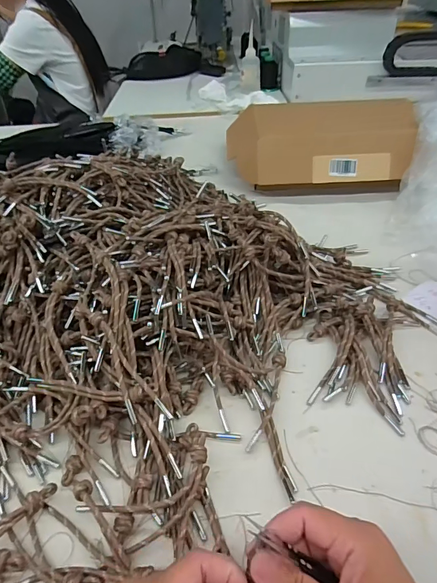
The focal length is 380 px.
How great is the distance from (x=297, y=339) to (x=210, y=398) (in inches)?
5.37

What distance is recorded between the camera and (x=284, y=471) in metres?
0.356

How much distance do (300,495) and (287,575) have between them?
13.1 centimetres

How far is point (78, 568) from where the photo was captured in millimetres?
299

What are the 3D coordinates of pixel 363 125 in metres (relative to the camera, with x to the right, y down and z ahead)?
(0.310, -0.354, 0.806)

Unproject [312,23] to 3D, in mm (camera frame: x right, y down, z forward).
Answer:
(273, -775, 1089)

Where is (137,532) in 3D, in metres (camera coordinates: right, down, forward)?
(-0.069, 0.205, 0.320)

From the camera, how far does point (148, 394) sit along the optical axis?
1.206 ft

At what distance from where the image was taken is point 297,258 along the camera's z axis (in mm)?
495

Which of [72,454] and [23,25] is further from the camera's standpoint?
[23,25]

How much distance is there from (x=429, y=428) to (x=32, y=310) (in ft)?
1.527

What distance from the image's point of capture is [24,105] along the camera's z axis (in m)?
1.865

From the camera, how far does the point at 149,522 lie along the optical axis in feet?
1.070

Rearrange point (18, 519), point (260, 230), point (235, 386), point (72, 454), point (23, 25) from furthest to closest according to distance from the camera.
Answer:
point (23, 25)
point (260, 230)
point (235, 386)
point (72, 454)
point (18, 519)

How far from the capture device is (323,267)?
0.514 meters

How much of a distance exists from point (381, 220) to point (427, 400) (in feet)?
1.143

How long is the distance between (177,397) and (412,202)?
0.513 m

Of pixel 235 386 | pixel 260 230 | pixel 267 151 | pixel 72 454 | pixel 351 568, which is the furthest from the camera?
pixel 267 151

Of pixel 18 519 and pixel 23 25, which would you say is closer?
pixel 18 519

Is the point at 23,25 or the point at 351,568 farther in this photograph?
the point at 23,25

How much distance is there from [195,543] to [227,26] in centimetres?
203.7

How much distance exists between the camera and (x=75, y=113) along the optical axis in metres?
1.488

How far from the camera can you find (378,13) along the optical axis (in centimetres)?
110.2
